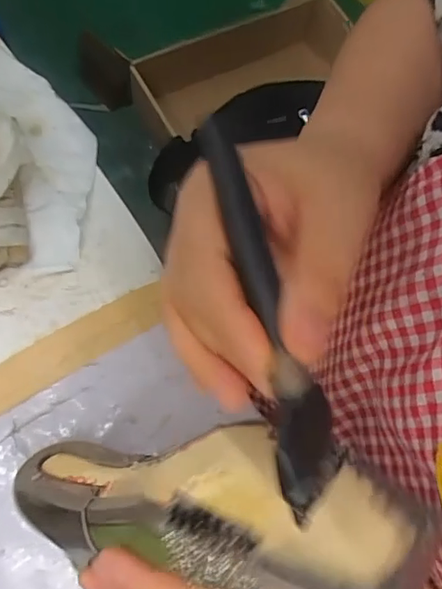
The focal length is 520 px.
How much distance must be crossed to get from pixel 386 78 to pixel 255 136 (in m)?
0.403

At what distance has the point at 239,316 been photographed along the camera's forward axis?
179 mm

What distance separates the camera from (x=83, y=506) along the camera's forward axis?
25.3 centimetres

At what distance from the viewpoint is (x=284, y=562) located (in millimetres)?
190

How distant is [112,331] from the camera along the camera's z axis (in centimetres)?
38.2

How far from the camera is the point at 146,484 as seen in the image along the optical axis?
0.741ft

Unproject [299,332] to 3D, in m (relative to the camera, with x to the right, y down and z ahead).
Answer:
(0.026, 0.013, 0.173)

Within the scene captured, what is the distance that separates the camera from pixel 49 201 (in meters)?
0.411

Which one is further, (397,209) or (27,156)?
(27,156)

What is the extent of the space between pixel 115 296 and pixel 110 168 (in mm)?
932

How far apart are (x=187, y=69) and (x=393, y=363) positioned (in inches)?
24.29

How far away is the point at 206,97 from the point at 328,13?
21.3cm

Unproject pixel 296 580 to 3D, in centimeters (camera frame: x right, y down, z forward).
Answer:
(2.7, 10.2, 18.7)

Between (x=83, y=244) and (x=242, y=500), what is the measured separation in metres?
0.254

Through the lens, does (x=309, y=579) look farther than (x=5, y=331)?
No

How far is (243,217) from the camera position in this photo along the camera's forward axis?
189 millimetres

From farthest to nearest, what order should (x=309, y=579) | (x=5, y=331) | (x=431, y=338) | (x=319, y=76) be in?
(x=319, y=76) > (x=5, y=331) > (x=431, y=338) > (x=309, y=579)

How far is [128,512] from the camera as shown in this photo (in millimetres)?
220

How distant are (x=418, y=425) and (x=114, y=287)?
9.68 inches

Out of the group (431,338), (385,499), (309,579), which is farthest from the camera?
(431,338)

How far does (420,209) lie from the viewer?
250 mm

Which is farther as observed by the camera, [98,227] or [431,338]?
[98,227]

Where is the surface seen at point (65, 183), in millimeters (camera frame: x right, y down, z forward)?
(-126, -90, 420)
